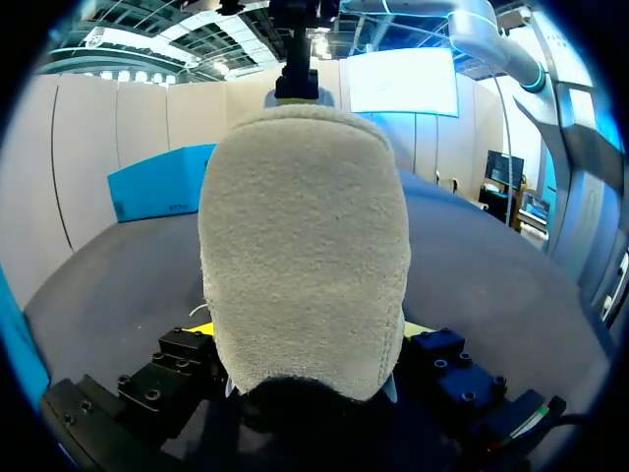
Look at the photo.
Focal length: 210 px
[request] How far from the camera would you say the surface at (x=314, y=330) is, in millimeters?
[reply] 47
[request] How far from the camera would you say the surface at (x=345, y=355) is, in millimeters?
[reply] 48
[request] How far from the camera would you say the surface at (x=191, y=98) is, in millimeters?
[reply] 1779
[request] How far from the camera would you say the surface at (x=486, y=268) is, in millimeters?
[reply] 176
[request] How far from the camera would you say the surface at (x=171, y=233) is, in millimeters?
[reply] 296
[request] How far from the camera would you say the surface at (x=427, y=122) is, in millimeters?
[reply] 1678
